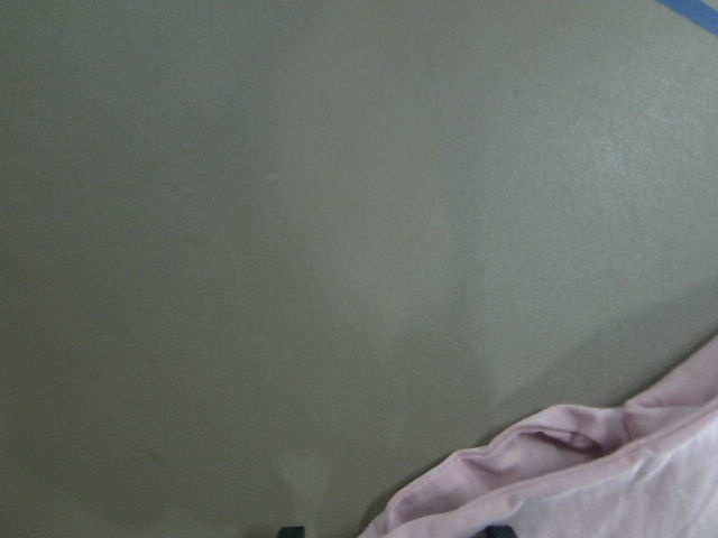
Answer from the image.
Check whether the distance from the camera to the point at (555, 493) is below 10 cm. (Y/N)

N

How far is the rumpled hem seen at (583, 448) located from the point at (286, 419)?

They're about 99 mm apart.

